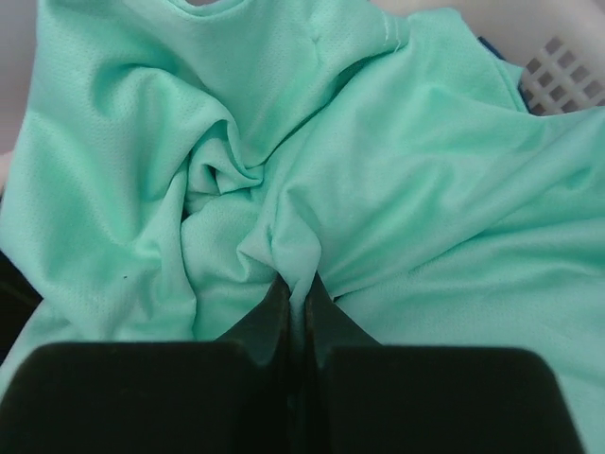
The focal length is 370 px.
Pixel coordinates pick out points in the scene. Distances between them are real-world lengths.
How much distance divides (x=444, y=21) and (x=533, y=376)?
0.574 ft

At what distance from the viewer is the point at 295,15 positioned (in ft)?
0.464

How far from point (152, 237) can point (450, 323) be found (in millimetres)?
122

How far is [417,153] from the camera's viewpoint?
6.02 inches

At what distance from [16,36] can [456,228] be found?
0.587 ft

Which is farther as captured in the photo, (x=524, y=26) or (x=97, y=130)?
(x=524, y=26)

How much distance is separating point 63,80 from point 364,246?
12.1 cm

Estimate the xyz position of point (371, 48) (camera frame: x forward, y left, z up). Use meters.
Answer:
(0.152, -0.028, 0.075)

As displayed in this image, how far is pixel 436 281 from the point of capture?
0.499 feet

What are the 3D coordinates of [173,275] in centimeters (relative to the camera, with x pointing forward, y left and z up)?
(14.1, 4.9, -1.7)

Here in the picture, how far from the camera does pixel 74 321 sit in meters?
0.133

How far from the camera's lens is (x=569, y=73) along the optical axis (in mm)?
195

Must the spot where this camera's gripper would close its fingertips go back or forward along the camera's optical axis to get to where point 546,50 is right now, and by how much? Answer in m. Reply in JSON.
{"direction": "forward", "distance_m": 0.050}

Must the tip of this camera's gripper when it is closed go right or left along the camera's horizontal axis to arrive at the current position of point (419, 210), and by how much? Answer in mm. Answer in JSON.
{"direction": "right", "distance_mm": 47}

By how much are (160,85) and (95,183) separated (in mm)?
44

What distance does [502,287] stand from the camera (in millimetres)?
152

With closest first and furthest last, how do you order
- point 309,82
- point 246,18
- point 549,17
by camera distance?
point 246,18 → point 309,82 → point 549,17

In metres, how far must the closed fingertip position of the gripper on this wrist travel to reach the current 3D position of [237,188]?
0.046

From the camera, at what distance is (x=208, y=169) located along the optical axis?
0.498 feet

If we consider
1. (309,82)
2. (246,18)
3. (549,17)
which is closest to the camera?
(246,18)

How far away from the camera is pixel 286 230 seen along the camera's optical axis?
0.127 metres

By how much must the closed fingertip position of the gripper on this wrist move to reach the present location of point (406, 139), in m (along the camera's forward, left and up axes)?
(0.006, -0.045, 0.058)

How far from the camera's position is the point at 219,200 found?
5.99 inches

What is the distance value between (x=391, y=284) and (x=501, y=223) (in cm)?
5.5

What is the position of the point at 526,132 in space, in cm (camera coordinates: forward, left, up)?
(15.7, -9.6, 4.2)

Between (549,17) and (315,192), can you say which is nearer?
(315,192)

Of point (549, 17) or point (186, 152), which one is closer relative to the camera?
point (186, 152)
